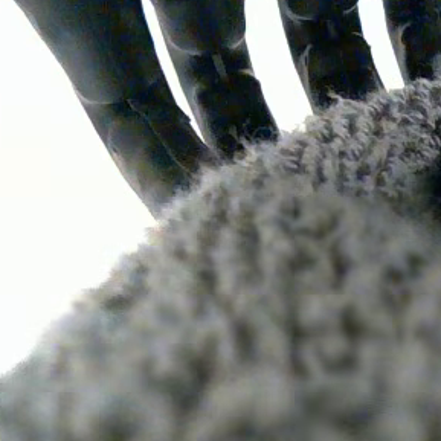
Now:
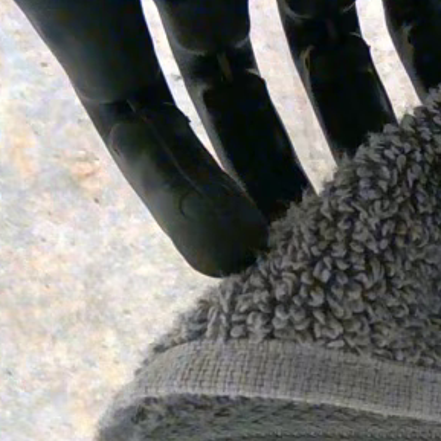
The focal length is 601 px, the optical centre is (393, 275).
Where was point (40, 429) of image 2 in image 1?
out of view
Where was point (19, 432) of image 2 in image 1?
out of view
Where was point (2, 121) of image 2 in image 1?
out of view
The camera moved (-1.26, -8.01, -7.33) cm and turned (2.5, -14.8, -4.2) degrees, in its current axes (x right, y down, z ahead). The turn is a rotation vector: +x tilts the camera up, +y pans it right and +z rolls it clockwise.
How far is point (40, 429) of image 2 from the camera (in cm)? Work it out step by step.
In image 1: out of view, so can't triangulate
Depth: about 61.6 cm
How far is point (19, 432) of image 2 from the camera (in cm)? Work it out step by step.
In image 1: out of view, so can't triangulate
Depth: about 61.0 cm
